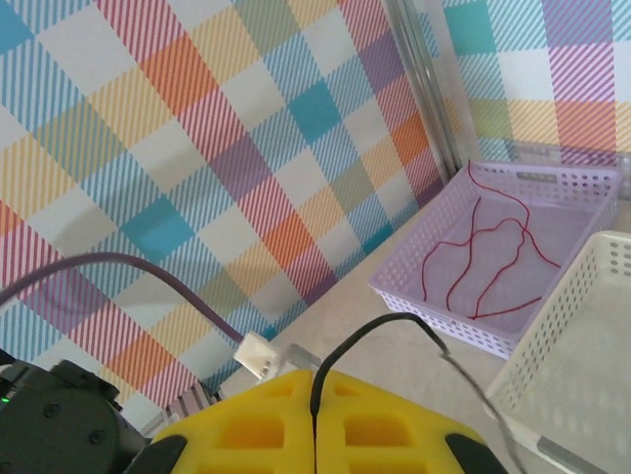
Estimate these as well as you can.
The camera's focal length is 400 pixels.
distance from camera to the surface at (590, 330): 52.1 centimeters
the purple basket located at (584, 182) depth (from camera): 63.7 centimeters
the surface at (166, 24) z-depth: 57.8 centimeters
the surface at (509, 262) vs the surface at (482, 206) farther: the surface at (482, 206)
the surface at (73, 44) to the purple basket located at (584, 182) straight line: 77.5 centimeters
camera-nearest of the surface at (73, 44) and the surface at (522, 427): the surface at (522, 427)
